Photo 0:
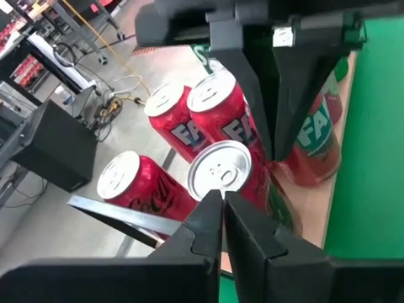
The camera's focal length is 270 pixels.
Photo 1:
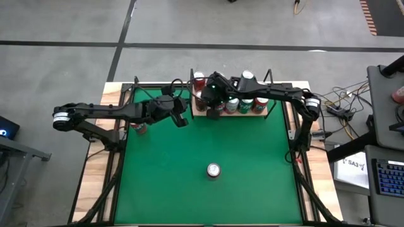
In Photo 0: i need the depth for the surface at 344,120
32.0 cm.
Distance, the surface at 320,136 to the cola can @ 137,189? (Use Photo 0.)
17.1 cm.
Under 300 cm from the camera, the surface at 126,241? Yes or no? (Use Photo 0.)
Yes.
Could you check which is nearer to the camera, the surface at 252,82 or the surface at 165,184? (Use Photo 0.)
The surface at 252,82.
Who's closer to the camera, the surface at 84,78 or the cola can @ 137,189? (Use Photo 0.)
The cola can @ 137,189.
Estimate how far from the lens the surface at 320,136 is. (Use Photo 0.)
23.6 cm.
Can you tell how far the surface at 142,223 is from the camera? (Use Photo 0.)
19.6 cm.
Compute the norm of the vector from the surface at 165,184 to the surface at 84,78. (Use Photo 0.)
338.2 cm.
